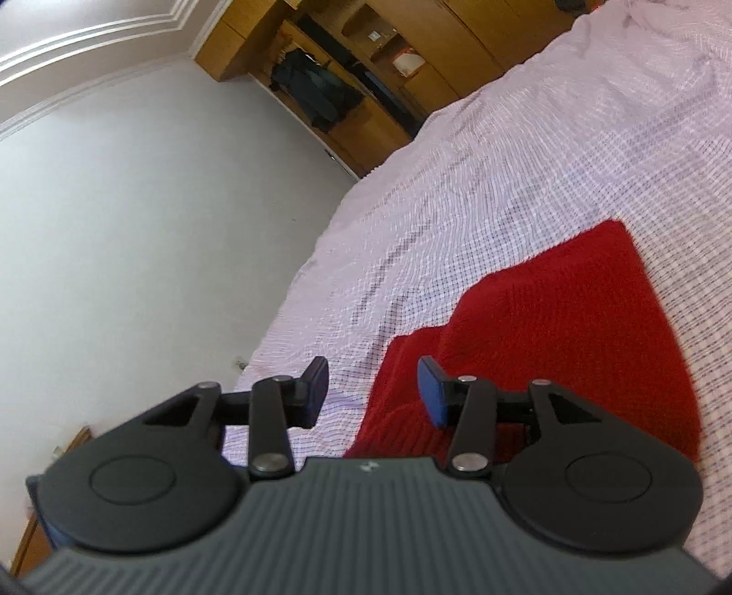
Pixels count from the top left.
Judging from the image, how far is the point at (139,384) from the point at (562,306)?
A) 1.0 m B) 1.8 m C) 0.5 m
B
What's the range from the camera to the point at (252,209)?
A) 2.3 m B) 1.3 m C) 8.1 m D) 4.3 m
A
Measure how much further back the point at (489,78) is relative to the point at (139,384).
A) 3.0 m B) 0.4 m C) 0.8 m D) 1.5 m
C
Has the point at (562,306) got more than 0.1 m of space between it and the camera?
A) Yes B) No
A
